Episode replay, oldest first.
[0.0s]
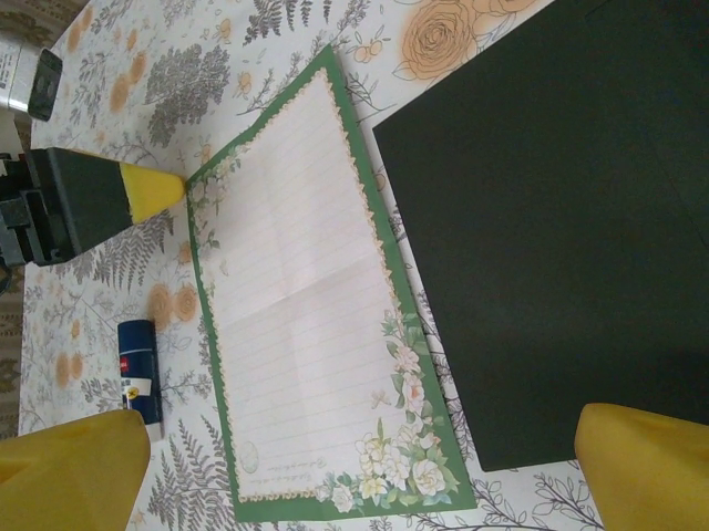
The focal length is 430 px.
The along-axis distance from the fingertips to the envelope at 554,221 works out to 9 cm.
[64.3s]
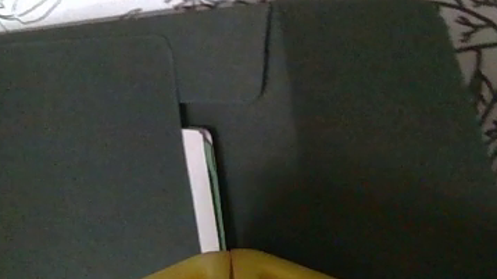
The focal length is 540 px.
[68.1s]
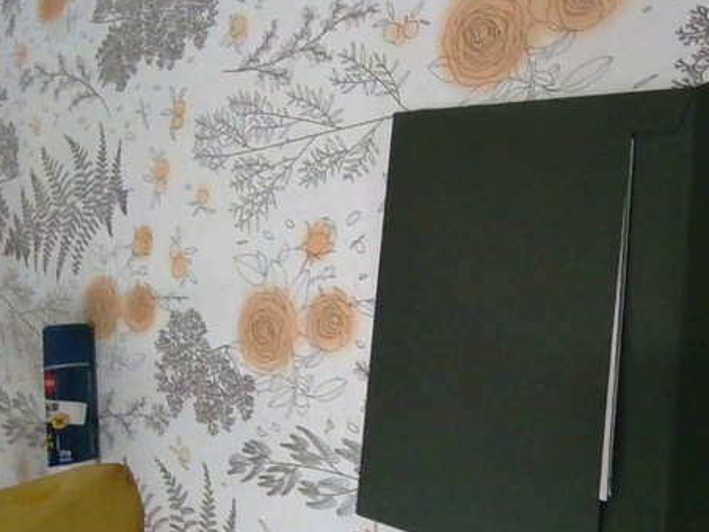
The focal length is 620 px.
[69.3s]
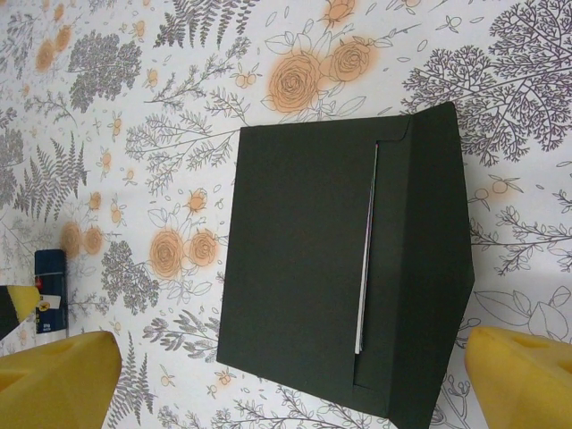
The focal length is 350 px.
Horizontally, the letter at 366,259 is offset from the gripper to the right.
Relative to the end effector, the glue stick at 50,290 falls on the left.
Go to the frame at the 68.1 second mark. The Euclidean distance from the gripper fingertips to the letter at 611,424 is 13 cm.
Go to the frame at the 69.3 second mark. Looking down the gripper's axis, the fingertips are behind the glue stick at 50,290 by 21 cm.
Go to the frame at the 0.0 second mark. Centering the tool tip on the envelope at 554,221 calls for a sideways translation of 8 cm right.
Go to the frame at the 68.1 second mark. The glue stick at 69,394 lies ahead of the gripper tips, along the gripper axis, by 22 cm.
